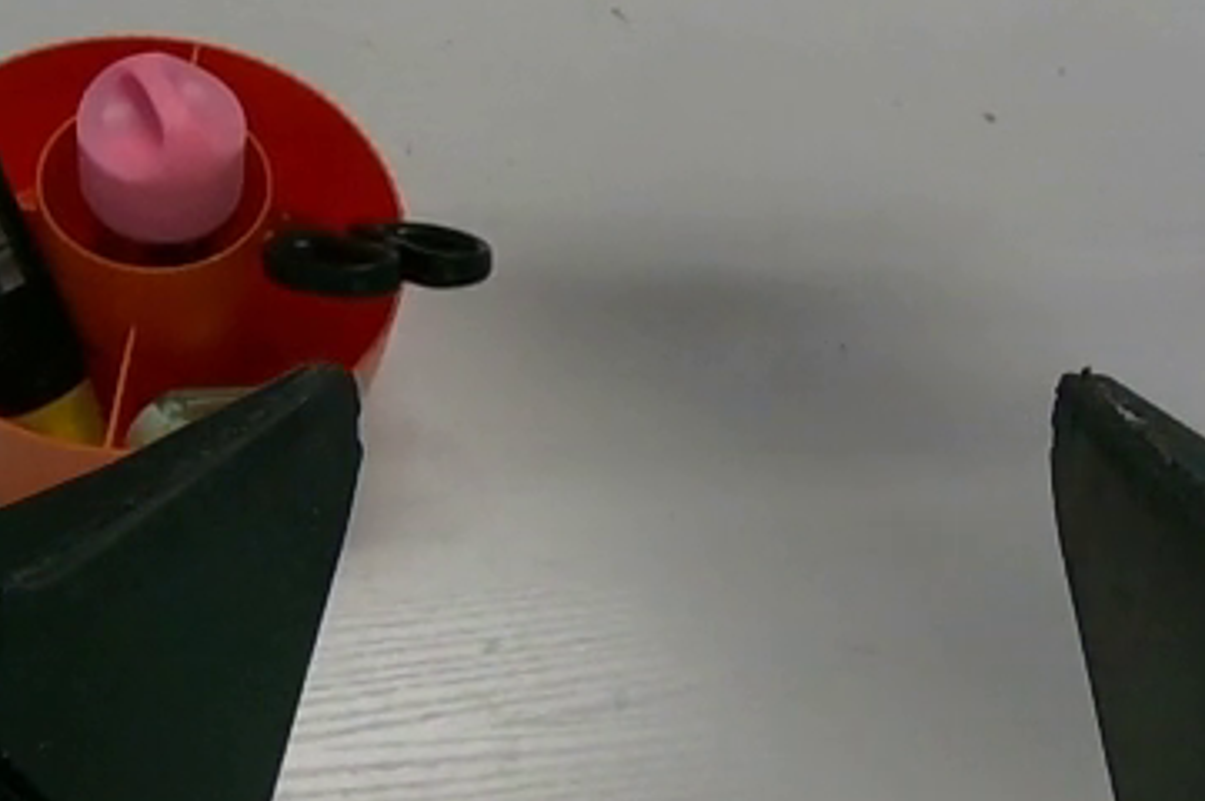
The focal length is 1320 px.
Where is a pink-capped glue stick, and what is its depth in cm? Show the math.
Position in the image: (158, 128)
Edges: (161, 55), (161, 248)
Apparent size = 248 − 55 = 193 px
Actual size ≈ 5.3 cm
Distance from the camera = focal length × actual size / apparent size = 1320 × 5.3 / 193 = 36.2 cm
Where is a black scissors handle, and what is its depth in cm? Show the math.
Position in the image: (382, 255)
Edges: (265, 266), (491, 251)
Apparent size = √((491 − 265)² + (266 − 251)²) = 226 px
Actual size ≈ 6.3 cm
Distance from the camera = focal length × actual size / apparent size = 1320 × 6.3 / 226 = 36.8 cm
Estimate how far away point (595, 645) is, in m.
0.467
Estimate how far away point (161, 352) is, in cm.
38.3
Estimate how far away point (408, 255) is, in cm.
38.0
